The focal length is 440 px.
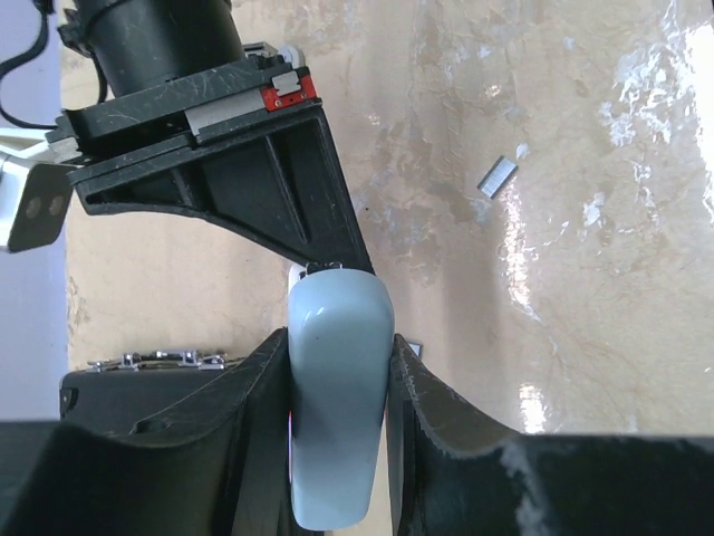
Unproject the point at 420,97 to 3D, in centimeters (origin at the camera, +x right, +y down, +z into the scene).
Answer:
(4.1, -12.9, 32.2)

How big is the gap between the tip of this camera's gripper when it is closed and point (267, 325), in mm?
255

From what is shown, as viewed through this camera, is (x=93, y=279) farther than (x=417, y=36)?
Yes

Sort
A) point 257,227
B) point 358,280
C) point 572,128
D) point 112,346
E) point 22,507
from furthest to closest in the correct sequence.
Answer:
1. point 112,346
2. point 572,128
3. point 257,227
4. point 358,280
5. point 22,507

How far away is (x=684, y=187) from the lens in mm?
238

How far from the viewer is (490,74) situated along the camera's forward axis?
0.970 feet

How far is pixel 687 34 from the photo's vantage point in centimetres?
24.0

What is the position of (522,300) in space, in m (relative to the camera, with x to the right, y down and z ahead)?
(0.102, 0.019, 0.280)

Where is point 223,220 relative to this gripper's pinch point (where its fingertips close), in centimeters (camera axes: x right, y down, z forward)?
(-4.9, -4.5, 2.7)

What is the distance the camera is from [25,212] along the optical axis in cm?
17.9

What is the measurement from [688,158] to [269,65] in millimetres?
229

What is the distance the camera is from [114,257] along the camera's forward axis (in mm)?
520

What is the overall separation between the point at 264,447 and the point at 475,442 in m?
0.055

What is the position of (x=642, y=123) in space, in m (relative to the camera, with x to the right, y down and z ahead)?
(0.161, -0.086, 0.250)

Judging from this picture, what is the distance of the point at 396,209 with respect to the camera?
0.328m

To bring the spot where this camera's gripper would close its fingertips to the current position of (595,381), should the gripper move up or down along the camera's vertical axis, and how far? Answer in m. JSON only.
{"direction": "down", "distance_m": 0.041}

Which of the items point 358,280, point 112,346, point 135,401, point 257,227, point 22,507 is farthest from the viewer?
point 112,346

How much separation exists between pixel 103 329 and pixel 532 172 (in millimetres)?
513

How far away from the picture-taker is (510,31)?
28.9cm

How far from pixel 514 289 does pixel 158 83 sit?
8.99 inches

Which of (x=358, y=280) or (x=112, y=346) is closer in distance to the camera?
(x=358, y=280)

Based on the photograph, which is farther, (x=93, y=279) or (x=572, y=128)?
(x=93, y=279)

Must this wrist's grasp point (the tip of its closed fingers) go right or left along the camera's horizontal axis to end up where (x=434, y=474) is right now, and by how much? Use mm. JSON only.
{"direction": "right", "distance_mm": 18}

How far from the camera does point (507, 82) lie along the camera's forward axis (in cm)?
29.0

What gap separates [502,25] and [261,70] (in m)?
0.213

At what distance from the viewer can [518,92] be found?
285 millimetres

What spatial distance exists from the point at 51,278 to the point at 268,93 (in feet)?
1.944
